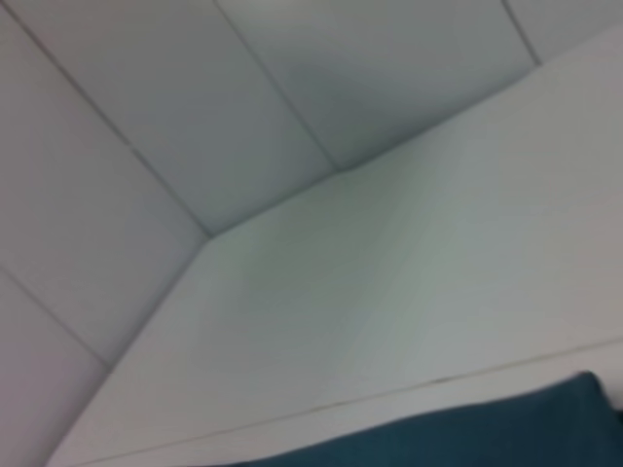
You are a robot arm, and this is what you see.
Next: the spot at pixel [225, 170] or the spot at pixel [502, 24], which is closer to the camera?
The spot at pixel [502, 24].
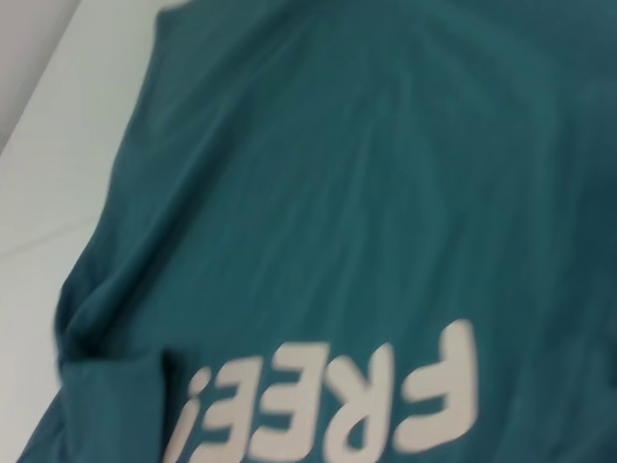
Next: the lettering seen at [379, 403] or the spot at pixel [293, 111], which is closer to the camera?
The lettering seen at [379, 403].
